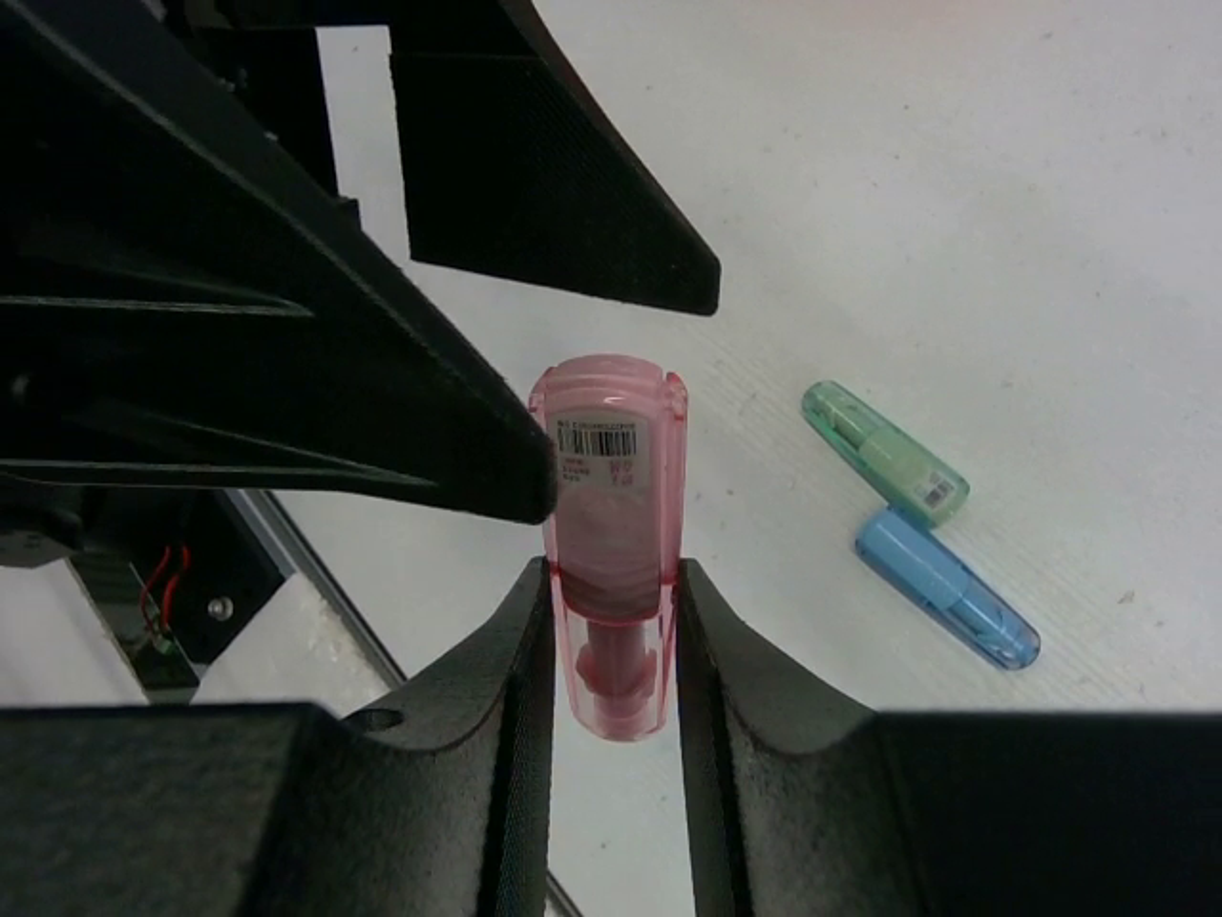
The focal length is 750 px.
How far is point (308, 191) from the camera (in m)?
0.083
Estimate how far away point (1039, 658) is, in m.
0.307
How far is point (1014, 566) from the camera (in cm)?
31.8
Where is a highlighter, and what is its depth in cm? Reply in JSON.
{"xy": [613, 411], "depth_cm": 12.0}
